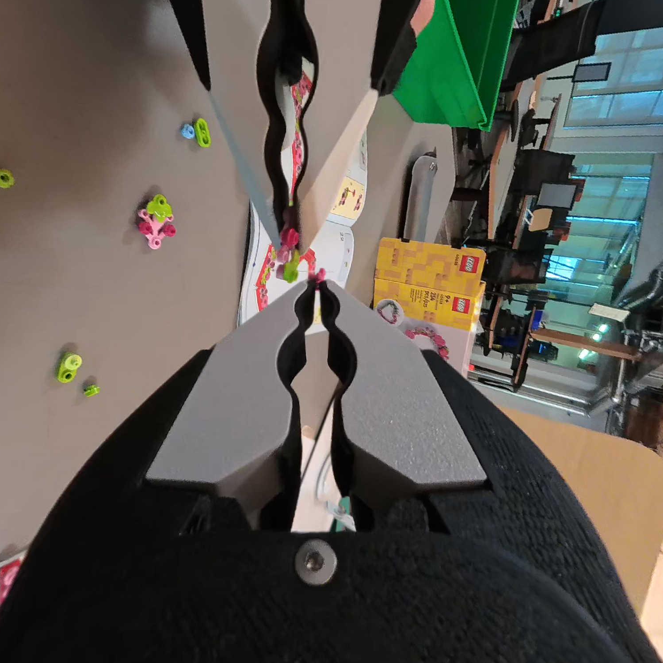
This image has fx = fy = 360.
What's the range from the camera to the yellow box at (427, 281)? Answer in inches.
18.8 in
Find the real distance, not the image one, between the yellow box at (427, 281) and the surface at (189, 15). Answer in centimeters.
40.5 cm
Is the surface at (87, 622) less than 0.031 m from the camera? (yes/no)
no
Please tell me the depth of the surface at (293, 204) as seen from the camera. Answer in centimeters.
13.3 cm
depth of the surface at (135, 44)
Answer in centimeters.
17.2 cm
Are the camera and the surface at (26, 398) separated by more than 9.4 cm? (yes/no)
yes
